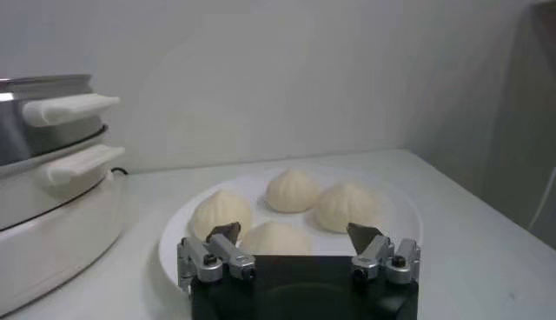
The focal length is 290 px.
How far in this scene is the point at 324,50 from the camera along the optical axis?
561 mm

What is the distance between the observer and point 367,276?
0.142 m

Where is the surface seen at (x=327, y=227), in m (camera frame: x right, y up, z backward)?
(0.059, -0.083, -0.357)

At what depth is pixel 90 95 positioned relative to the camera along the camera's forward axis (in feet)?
0.993

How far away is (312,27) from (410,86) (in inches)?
9.27

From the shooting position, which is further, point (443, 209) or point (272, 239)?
point (443, 209)

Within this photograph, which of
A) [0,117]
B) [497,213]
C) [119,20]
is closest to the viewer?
[0,117]

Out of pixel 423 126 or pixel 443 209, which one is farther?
pixel 423 126

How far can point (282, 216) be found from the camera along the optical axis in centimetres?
40.5

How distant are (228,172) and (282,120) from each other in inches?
6.26

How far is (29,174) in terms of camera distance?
0.253m

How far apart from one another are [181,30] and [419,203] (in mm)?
522

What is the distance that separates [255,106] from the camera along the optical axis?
23.61 inches

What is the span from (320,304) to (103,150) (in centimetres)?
29.9

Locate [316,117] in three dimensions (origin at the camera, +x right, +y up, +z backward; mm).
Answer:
(76, 93, -610)

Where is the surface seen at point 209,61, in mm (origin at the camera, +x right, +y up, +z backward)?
(-143, 199, -567)

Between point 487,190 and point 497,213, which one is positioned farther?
point 487,190

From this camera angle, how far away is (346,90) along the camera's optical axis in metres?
0.589

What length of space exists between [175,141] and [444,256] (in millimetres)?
542

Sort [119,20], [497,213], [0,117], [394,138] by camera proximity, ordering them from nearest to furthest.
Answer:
[0,117] < [497,213] < [119,20] < [394,138]

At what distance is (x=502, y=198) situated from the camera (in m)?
0.685

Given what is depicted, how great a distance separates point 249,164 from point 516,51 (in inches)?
23.17

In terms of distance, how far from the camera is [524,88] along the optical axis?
0.588 meters
